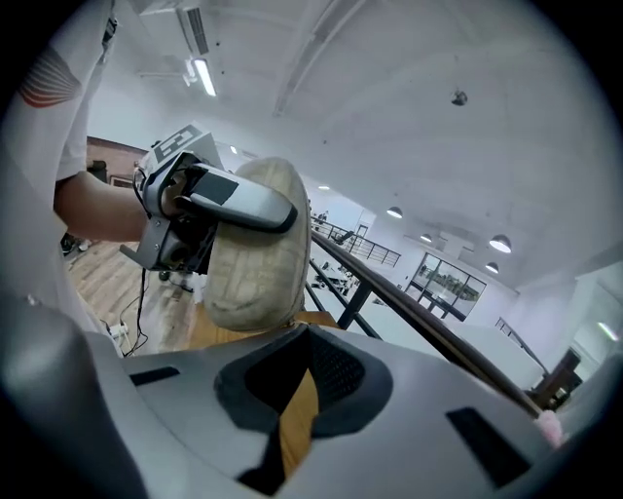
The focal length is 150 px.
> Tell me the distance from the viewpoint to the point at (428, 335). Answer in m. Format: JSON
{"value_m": 0.37}
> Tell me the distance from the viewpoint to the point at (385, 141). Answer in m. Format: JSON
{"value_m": 2.59}
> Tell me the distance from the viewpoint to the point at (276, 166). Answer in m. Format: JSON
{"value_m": 0.12}
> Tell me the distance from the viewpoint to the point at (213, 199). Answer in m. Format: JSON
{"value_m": 0.10}
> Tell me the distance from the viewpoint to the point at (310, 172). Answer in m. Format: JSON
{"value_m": 3.78}
